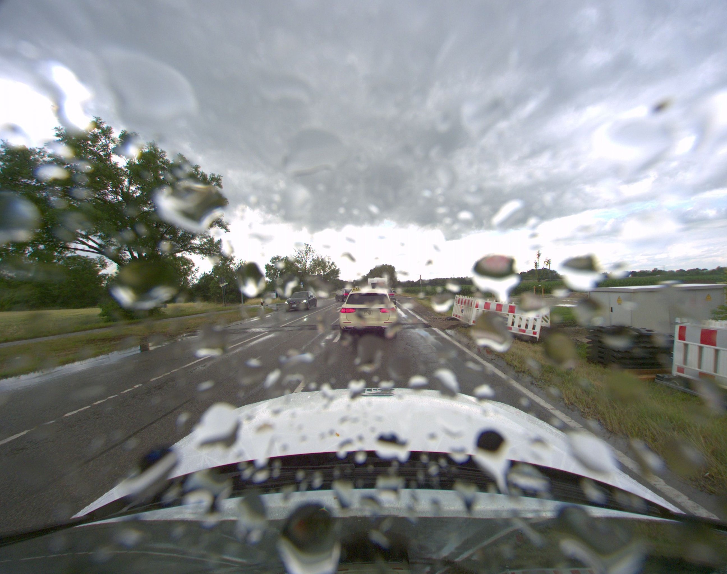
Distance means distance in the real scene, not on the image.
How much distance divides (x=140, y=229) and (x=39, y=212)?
403 centimetres

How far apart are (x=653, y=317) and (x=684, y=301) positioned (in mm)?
1253

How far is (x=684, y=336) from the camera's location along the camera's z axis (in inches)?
183

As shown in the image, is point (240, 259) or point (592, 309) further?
point (240, 259)

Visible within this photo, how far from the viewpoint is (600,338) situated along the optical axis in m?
5.92

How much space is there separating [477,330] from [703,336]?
4819 millimetres

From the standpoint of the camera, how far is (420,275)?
106 feet

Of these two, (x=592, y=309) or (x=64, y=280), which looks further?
(x=64, y=280)

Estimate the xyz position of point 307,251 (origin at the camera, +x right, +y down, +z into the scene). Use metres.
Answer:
(-14.00, -7.67, 62.78)

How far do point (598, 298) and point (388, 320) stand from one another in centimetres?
913

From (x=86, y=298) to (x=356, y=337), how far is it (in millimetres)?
77822

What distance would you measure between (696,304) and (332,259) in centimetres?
7267

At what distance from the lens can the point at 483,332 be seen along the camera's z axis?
8218 mm

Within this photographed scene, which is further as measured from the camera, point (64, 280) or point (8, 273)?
point (8, 273)

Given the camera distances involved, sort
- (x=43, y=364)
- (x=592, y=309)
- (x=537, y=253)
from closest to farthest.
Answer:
1. (x=43, y=364)
2. (x=592, y=309)
3. (x=537, y=253)

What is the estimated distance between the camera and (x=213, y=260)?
84.9 feet

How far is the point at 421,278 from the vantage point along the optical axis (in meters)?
32.3

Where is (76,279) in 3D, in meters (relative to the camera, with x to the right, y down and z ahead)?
(-60.23, -1.14, 56.04)

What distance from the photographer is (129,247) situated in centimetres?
1801

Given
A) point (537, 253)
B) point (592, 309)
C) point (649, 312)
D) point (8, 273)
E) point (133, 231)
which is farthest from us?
point (8, 273)

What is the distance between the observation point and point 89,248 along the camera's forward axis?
18.0 metres

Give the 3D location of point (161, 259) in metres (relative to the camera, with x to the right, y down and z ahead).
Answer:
(-14.91, -1.84, 19.55)

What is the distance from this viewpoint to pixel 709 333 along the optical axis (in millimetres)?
4319
